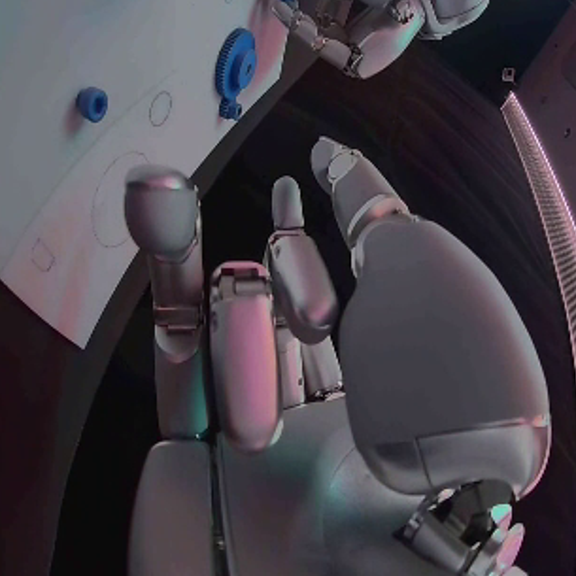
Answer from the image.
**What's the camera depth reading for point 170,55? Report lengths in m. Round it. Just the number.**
0.15

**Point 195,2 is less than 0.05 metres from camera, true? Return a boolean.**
false

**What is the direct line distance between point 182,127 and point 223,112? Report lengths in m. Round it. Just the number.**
0.06

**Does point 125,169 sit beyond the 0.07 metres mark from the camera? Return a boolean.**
true

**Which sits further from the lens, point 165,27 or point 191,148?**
point 191,148

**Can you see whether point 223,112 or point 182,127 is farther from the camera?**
point 223,112

